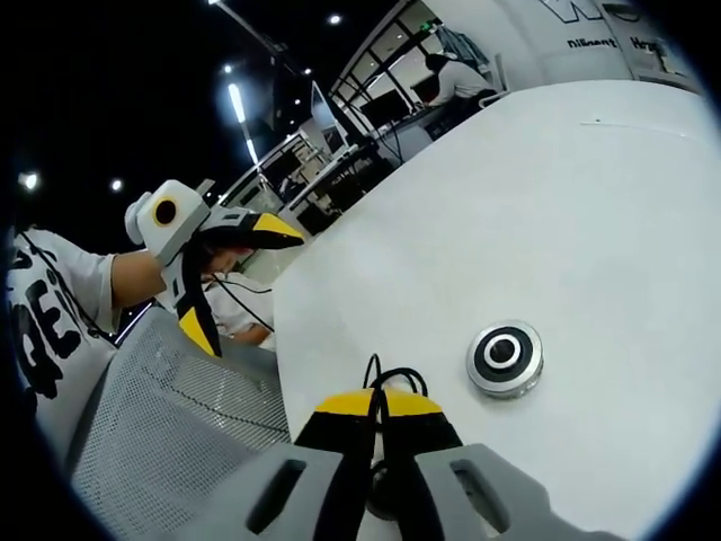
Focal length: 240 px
| point (186, 296) range from camera | 15.8 cm |
| point (247, 408) range from camera | 19.5 cm |
| point (471, 410) range from camera | 10.5 cm |
| point (426, 420) range from camera | 7.2 cm |
| point (272, 178) range from camera | 311.8 cm |
